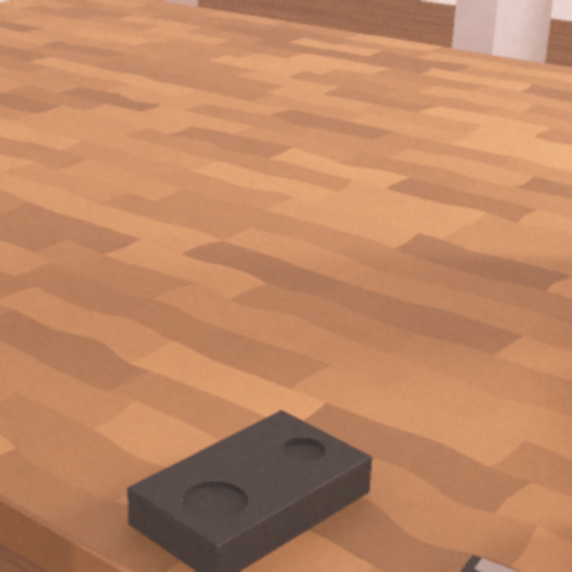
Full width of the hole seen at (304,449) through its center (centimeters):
2 cm
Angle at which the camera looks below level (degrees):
24°
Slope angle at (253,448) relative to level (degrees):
0°
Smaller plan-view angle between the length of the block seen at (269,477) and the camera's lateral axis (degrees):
47°
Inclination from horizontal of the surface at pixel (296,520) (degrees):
90°
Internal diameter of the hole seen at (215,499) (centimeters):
3 cm
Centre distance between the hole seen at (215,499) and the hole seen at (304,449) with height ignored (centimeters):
6 cm
